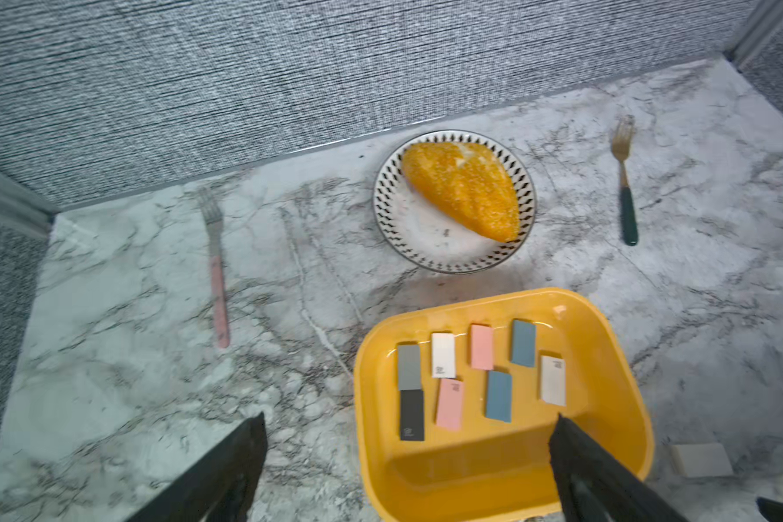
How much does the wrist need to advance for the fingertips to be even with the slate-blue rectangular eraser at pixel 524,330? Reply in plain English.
About 19.2 centimetres.
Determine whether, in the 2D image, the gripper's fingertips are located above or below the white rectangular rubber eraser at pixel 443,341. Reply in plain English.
In the 2D image, the gripper's fingertips are below the white rectangular rubber eraser at pixel 443,341.
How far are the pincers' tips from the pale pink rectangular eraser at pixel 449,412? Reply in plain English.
I'd put it at 22.2 centimetres.
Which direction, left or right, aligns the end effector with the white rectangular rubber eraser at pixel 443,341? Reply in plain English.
right
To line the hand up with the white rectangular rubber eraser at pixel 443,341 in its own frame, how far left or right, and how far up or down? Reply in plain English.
The gripper should go 4.5 centimetres to the right and 12.4 centimetres down.
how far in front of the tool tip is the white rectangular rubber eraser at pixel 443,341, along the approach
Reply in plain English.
About 18.7 centimetres, forward only.
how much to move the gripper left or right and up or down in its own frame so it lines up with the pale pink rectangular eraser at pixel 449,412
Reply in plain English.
The sideways and vertical offset from the gripper's axis to the pale pink rectangular eraser at pixel 449,412 is 4.8 centimetres to the right and 16.7 centimetres down.
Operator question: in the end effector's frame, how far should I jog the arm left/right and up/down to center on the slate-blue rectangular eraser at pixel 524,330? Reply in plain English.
To line the gripper up with the slate-blue rectangular eraser at pixel 524,330 in its own frame, it should move 13.4 centimetres to the right and 11.4 centimetres down.
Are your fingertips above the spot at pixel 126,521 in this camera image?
Yes.
